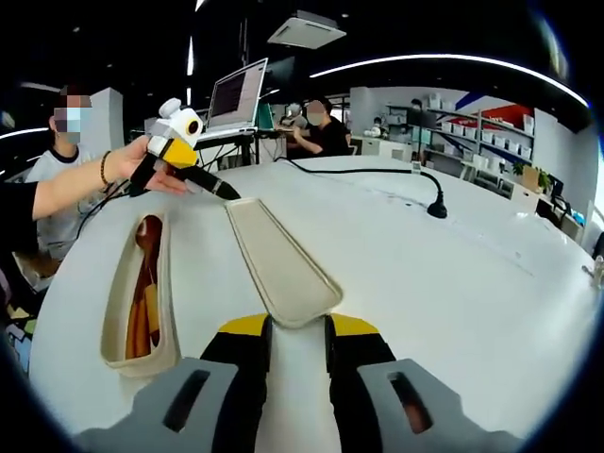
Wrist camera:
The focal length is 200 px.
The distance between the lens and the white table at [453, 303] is 0.119 metres.
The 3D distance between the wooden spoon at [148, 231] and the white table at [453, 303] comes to 0.308 metres.
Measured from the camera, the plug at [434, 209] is 0.267 metres away.
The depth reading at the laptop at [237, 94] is 0.550 metres.
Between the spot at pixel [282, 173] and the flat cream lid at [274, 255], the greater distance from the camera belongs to the spot at pixel [282, 173].
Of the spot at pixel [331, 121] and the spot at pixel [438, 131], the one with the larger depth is the spot at pixel [438, 131].
